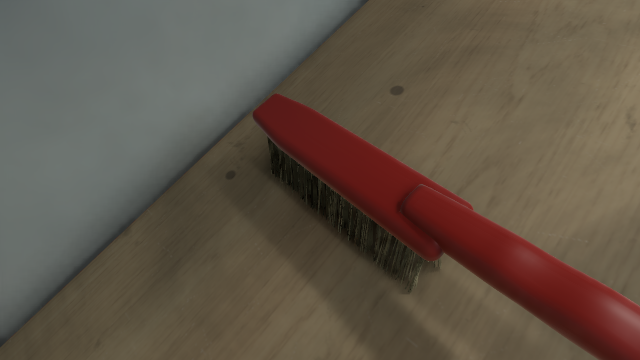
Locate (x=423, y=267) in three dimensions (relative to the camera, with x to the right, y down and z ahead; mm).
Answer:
(65, 55, 208)

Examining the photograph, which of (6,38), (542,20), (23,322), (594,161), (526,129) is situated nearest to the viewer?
(6,38)

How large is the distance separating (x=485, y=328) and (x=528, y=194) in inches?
3.60

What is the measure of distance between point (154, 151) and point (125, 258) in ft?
0.302

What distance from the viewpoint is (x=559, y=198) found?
0.687 feet

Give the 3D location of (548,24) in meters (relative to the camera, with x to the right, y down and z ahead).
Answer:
(0.202, -0.138, 0.293)

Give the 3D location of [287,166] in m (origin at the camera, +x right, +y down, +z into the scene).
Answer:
(-0.025, -0.010, 0.254)

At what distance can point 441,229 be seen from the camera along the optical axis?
0.149m

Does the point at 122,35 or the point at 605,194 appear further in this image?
the point at 122,35

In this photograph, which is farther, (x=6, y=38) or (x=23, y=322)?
(x=23, y=322)

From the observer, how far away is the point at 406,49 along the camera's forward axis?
1.062 ft

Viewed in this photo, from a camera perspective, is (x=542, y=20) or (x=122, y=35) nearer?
(x=122, y=35)

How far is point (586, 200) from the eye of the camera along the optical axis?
0.672 ft

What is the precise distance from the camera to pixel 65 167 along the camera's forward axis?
0.241 meters

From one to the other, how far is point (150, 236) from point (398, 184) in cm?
21.7

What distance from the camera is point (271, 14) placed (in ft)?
1.014

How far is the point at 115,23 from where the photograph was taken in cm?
22.4

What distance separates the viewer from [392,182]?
0.575 ft

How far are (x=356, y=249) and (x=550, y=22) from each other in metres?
0.268

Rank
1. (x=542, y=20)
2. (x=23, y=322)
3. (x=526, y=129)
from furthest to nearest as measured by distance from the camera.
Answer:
(x=542, y=20) → (x=23, y=322) → (x=526, y=129)

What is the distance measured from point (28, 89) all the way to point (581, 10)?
431 millimetres

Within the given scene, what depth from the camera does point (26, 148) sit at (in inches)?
8.62

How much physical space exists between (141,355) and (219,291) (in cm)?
6.5
